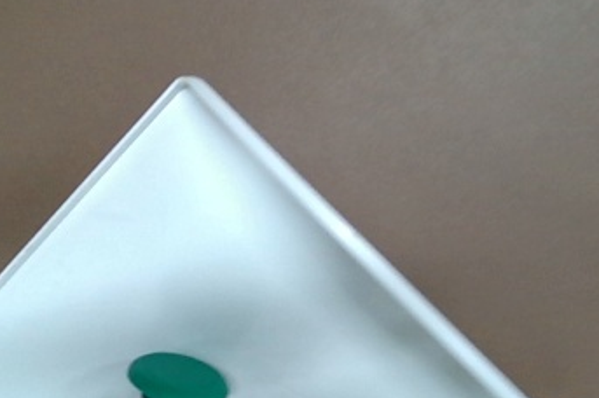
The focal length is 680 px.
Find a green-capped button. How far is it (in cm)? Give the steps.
Position in the image: (179, 384)
Edges: (127, 375), (226, 394)
Span in the image = √((226 - 127)² + (394 - 375)²) = 101 px
Physical span ≈ 3.8 cm
Distance from the camera = focal length × physical span / span in the image = 680 × 3.8 / 101 = 25.6 cm
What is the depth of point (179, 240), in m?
0.27
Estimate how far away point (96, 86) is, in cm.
33.7
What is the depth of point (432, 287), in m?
0.33
